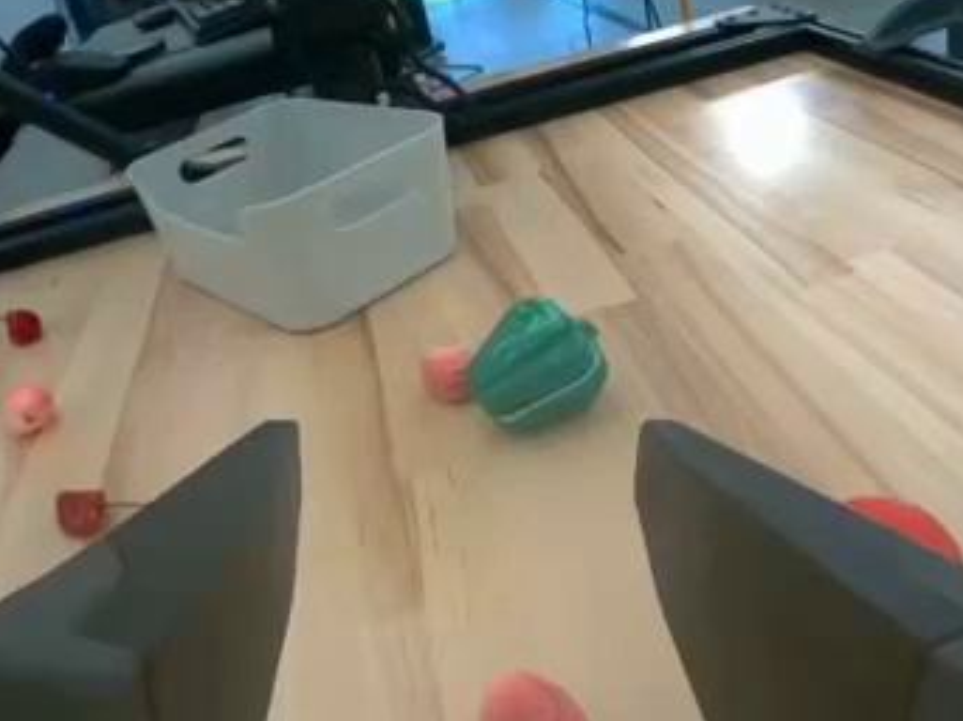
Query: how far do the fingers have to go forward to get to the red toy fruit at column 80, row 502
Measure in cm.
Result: 24.4
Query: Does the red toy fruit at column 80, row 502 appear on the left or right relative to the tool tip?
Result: left
